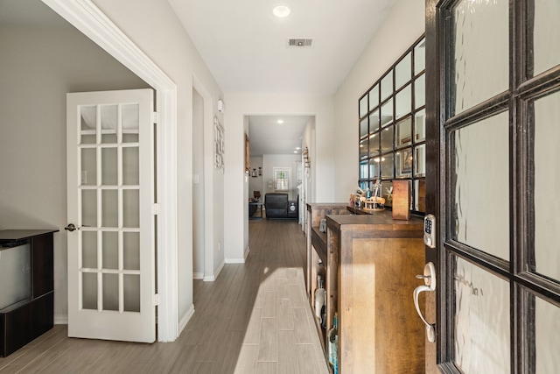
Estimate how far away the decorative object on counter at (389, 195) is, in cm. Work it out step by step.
Opposite edges: (390, 185), (389, 206)
Physical span ≈ 16.7 cm
Span in pixels = √((390 − 389)² + (206 − 185)²) = 21 px
Focal length ≈ 250 px
Depth = focal length × physical span ÷ span in pixels = 250 × 16.7 ÷ 21 = 198.8 cm
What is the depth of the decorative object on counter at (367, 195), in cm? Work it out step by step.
Opposite edges: (349, 200), (385, 200)
Physical span ≈ 28.7 cm
Span in pixels = 385 − 349 = 36 px
Depth = focal length × physical span ÷ span in pixels = 250 × 28.7 ÷ 36 = 199.3 cm
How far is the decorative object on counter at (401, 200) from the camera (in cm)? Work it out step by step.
Opposite edges: (401, 179), (401, 220)
Physical span ≈ 23.1 cm
Span in pixels = 220 − 179 = 41 px
Depth = focal length × physical span ÷ span in pixels = 250 × 23.1 ÷ 41 = 140.9 cm
